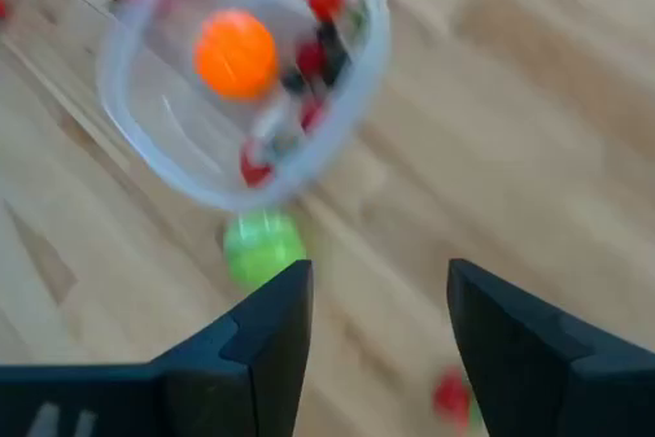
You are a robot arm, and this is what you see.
the green ball near (263, 243) depth - 23.9 centimetres.
sensor-to-orange fruit near (235, 48) distance - 25.8 centimetres.
true width of the orange fruit near (235, 48) - 5.2 centimetres.
distance the orange fruit near (235, 48) to the green ball near (263, 243) - 12.1 centimetres.
